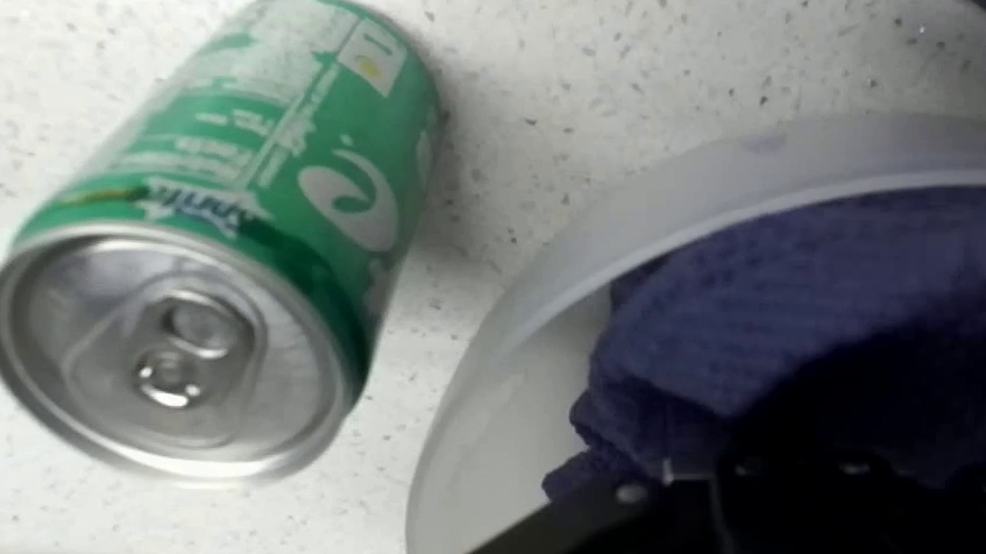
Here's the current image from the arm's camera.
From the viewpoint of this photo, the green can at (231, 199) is 12.4 cm away.
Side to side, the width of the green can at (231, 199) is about 5.5 cm.
